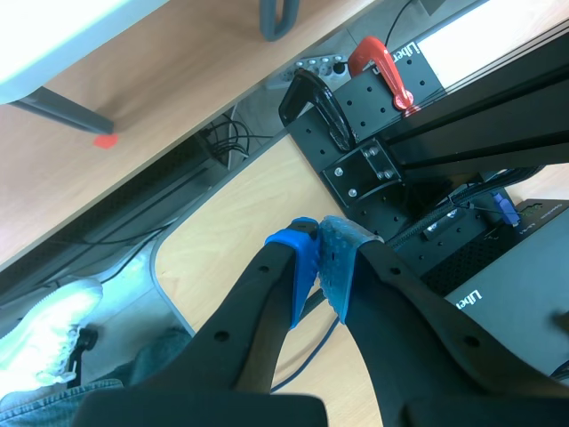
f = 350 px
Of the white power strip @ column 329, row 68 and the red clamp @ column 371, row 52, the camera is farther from the white power strip.
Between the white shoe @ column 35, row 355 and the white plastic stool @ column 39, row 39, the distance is 665 millimetres.
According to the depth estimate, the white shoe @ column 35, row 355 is 653 millimetres from the camera.
